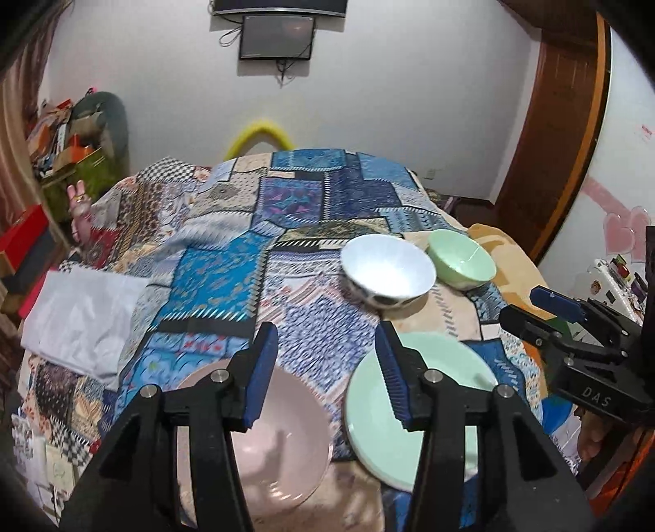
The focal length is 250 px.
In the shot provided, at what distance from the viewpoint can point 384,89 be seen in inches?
50.90

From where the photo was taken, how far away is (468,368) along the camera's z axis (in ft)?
0.860

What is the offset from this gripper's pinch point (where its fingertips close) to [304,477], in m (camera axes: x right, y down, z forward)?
(-0.021, 0.157, 0.035)

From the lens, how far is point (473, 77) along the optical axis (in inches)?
48.93

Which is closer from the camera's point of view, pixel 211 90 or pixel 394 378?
pixel 394 378

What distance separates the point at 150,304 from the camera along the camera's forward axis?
43.0 centimetres

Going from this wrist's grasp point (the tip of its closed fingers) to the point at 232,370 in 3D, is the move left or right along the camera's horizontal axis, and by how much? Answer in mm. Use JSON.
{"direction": "left", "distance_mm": 34}

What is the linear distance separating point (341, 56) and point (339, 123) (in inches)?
18.01

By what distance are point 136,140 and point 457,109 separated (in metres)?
2.235

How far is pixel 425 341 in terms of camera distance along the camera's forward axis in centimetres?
28.7

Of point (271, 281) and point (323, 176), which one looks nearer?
point (271, 281)

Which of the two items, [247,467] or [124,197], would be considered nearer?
[247,467]

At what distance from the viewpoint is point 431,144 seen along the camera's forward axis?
1.623 metres

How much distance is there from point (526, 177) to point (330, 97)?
1755mm

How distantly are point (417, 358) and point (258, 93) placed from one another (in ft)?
5.104

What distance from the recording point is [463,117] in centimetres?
148.5

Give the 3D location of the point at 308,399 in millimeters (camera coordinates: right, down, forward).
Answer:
(-19, 130, 218)

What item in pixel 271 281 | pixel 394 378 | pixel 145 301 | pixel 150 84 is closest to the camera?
pixel 394 378

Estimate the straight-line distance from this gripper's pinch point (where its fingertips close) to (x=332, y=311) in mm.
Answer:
217

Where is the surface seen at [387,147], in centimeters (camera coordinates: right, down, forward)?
(40.9, -81.4, 159.2)

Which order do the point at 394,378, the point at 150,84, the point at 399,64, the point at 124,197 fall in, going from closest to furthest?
the point at 394,378 → the point at 124,197 → the point at 150,84 → the point at 399,64

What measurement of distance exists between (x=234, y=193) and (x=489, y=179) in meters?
2.300

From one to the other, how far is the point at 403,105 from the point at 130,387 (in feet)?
6.050

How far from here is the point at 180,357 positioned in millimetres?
267

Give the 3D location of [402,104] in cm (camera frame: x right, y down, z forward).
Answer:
(49.4, -106.2, 138.1)

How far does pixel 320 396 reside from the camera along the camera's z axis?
256mm

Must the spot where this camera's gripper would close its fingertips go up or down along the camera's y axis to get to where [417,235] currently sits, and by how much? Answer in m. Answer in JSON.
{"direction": "up", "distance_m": 0.093}
